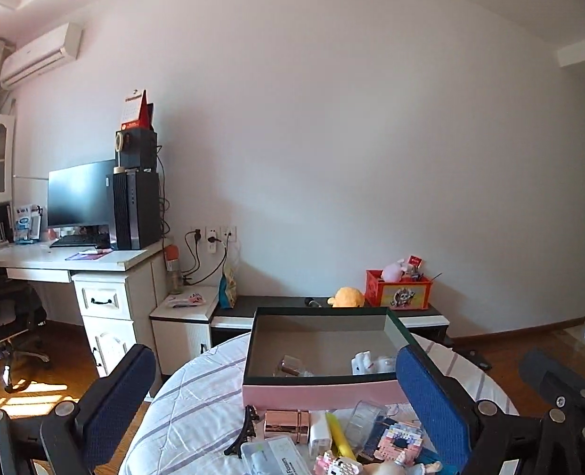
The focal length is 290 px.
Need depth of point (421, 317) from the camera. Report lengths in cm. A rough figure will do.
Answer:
Roughly 135 cm.
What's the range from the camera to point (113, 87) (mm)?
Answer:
1395 mm from the camera.
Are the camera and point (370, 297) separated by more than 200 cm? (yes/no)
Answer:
no
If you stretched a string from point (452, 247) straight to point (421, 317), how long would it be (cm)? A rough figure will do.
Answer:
Approximately 56 cm.
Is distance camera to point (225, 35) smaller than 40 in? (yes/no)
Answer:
no
